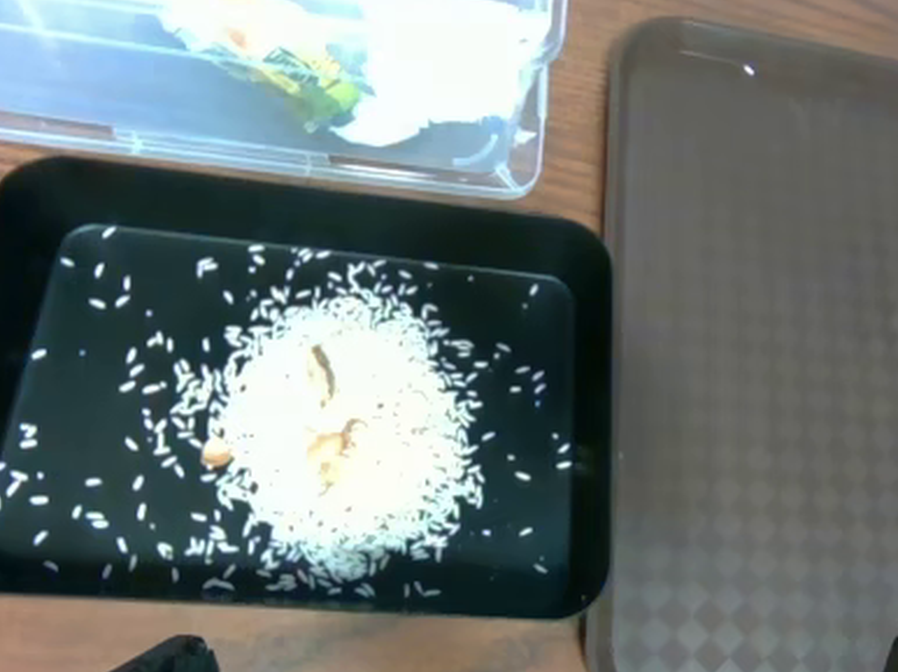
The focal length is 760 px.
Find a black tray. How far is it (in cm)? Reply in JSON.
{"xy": [510, 273], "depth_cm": 39.2}
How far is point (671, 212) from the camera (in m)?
0.422
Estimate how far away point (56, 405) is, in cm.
33.2
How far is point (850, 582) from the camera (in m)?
0.372
